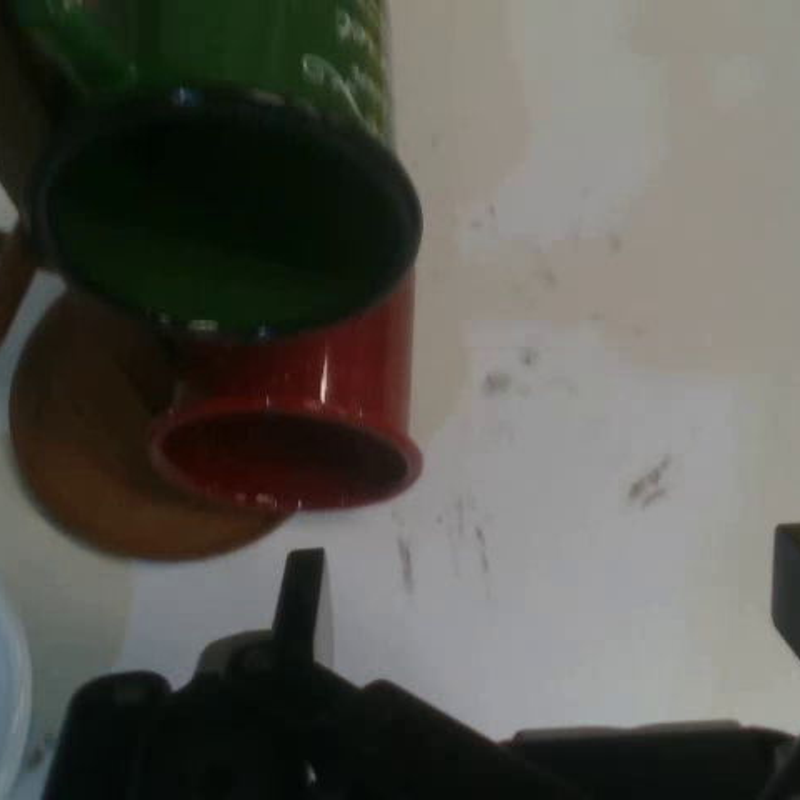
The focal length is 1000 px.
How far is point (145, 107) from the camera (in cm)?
20.9
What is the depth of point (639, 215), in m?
0.511
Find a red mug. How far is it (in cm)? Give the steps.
Pixel: (292, 395)
Endpoints: (174, 403), (409, 390)
Apparent size = √((409 - 174)² + (403 - 390)²) = 235 px
True size ≈ 8.8 cm
Depth = focal length · true size / apparent size = 1000 · 8.8 / 235 = 37.4 cm
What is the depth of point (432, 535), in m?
0.440
